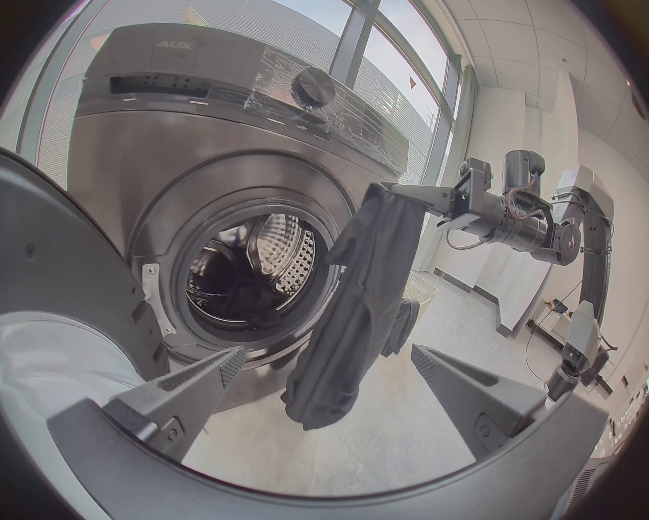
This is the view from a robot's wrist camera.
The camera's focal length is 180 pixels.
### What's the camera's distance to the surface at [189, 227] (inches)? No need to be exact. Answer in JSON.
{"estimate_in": 7}

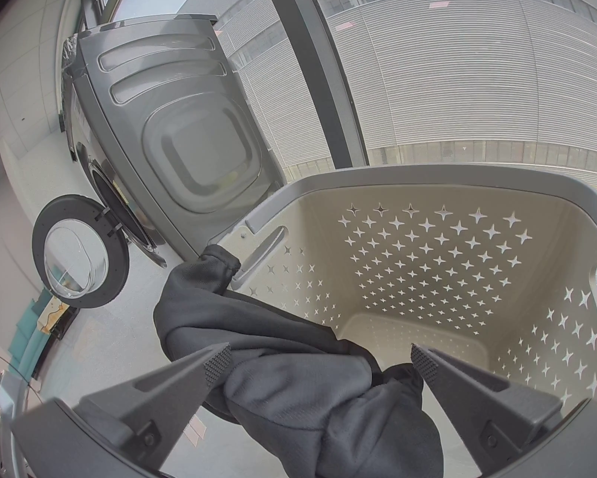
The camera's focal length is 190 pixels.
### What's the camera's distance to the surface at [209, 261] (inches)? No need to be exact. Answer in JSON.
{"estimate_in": 7}

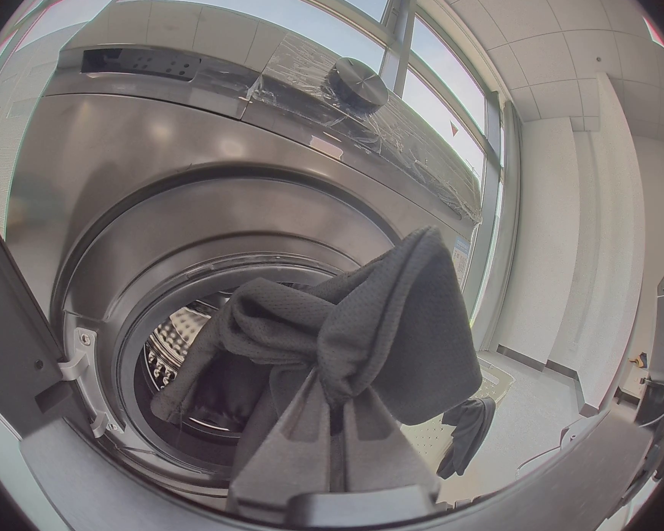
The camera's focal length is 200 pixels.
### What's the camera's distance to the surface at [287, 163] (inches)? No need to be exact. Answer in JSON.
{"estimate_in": 6}

